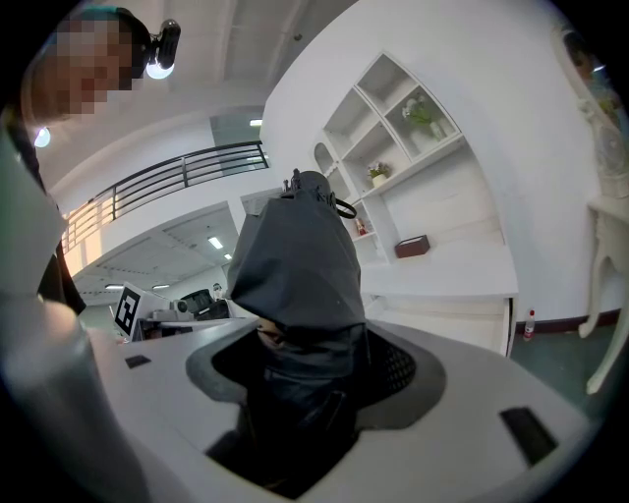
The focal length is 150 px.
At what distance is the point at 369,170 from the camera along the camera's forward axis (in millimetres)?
1002

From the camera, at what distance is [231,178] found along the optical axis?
228.6 cm

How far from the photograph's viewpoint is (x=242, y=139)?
307.6cm

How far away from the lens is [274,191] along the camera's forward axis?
274.5cm

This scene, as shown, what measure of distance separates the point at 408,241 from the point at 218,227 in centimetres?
398.4

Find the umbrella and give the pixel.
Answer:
(296,286)

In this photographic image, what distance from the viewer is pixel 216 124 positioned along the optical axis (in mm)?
2839

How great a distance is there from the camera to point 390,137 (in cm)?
81.4

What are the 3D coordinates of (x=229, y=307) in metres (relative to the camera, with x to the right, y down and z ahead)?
(-0.794, 0.544, 1.200)

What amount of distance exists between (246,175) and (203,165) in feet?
3.158

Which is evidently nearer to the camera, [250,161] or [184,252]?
[250,161]

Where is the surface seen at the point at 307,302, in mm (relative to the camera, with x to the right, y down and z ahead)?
(-5, 30, 78)

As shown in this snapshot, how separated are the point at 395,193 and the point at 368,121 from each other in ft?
1.998

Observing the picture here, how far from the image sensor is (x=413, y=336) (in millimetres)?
68

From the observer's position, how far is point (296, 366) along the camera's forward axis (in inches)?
2.89

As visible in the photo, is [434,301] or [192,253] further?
[192,253]

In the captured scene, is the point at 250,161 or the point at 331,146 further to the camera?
the point at 250,161

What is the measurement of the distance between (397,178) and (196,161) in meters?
3.419
